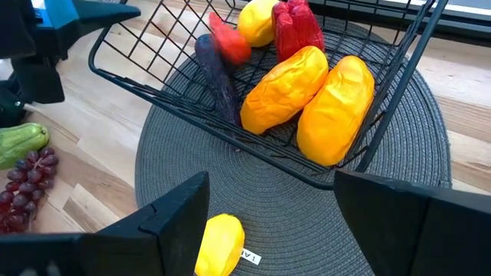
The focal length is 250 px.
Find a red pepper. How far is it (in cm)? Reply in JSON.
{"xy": [297, 30], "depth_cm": 25.6}
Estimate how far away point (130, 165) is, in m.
0.359
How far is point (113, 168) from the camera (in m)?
0.368
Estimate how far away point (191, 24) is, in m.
0.402
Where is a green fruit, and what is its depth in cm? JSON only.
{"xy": [24, 138], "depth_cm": 40.1}
